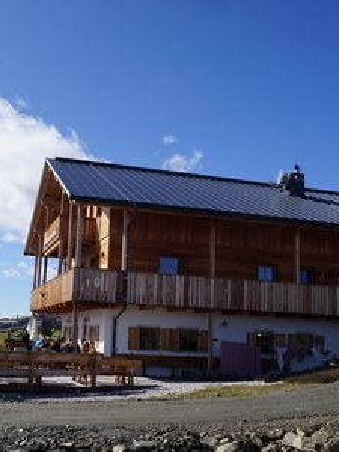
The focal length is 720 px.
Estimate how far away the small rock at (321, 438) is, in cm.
1241.4
